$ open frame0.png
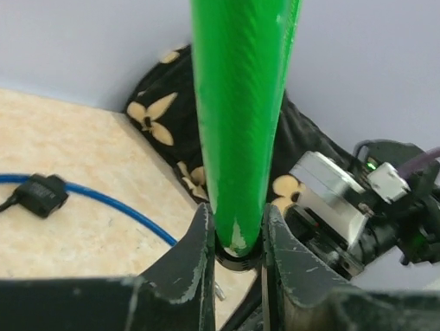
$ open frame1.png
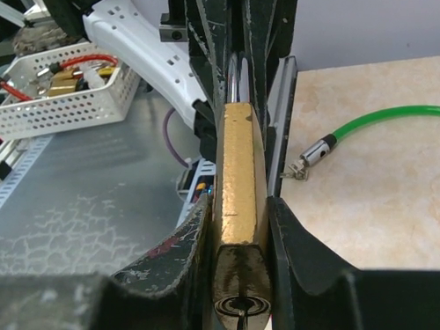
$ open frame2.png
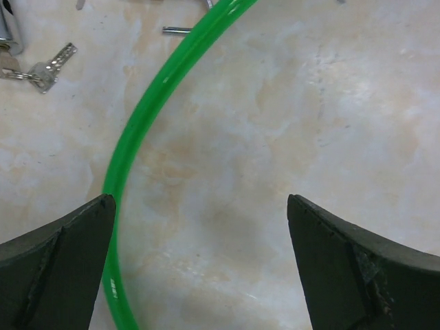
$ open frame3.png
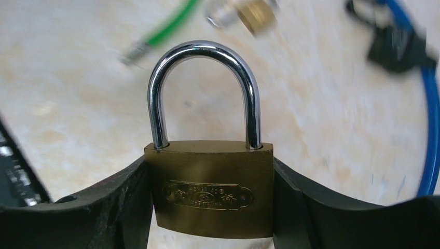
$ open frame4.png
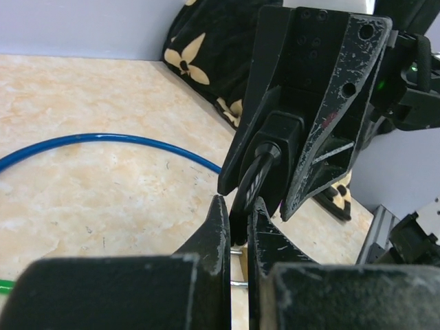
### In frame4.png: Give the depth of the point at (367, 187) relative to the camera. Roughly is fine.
0.81 metres.

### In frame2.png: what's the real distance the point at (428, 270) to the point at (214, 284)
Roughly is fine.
0.16 metres.

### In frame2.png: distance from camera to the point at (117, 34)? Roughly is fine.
0.20 metres.

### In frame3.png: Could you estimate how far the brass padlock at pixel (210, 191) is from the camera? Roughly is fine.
0.11 metres.

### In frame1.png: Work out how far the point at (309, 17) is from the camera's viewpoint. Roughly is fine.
0.66 metres.

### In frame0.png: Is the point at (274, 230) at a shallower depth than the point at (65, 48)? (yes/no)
Yes.

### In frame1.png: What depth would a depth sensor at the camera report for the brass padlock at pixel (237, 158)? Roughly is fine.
0.11 metres.

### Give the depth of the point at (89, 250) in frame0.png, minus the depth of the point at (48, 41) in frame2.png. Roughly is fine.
0.32 metres.

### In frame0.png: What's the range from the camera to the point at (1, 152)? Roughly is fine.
0.56 metres.

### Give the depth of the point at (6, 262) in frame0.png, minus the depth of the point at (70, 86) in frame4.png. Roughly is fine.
-0.15 metres.

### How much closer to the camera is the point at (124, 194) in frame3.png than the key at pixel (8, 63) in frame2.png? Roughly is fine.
0.10 metres.

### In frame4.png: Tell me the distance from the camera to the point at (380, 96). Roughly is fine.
0.27 metres.

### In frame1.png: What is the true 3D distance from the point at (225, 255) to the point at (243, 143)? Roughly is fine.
0.03 metres.

